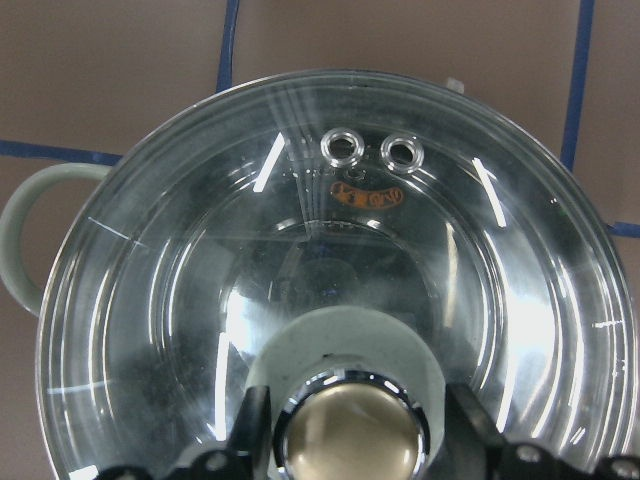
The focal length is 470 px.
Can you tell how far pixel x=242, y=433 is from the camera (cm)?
12.4 cm
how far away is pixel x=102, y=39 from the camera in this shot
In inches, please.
12.3 in
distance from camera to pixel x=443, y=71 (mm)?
318 mm
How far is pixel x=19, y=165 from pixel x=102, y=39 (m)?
0.102 m
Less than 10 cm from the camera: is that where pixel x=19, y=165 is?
no
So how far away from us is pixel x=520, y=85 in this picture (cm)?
31.9 cm
